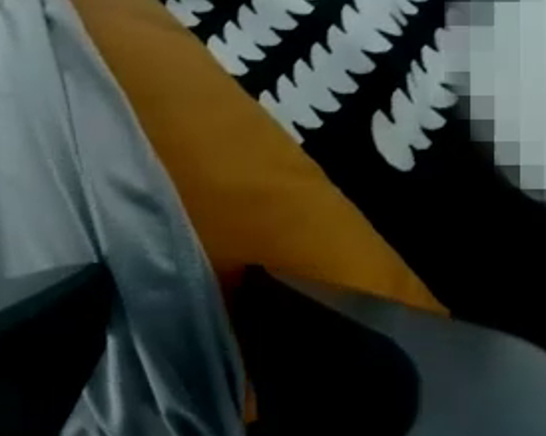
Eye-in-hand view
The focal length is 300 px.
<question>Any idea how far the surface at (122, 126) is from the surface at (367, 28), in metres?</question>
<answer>Best guess: 0.187 m.</answer>
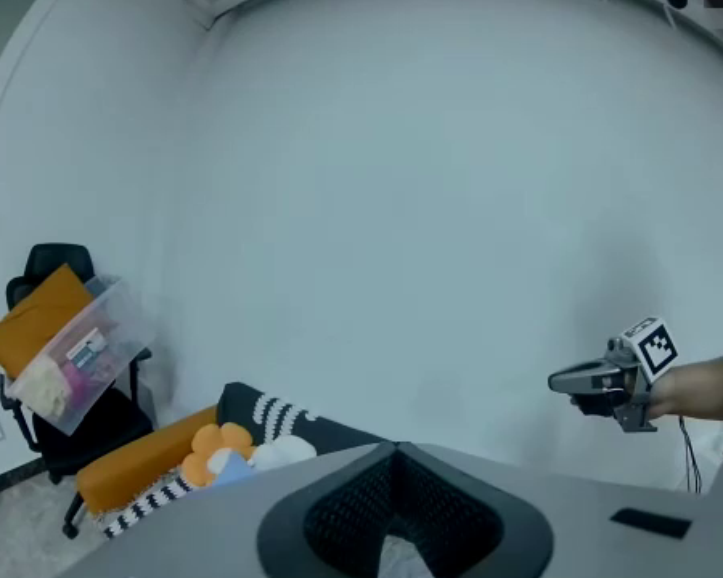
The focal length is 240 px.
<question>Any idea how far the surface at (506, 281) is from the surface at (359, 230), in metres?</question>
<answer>Best guess: 0.472 m.</answer>
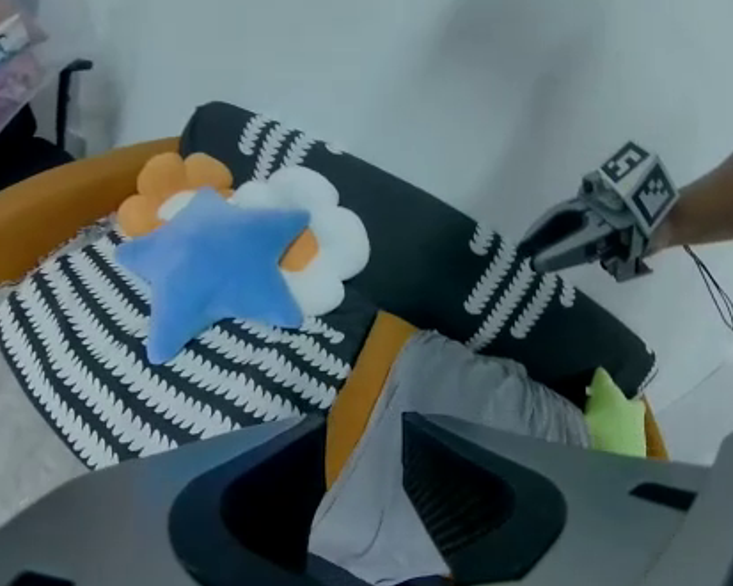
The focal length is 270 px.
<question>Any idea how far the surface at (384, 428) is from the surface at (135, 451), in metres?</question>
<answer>Best guess: 0.339 m.</answer>
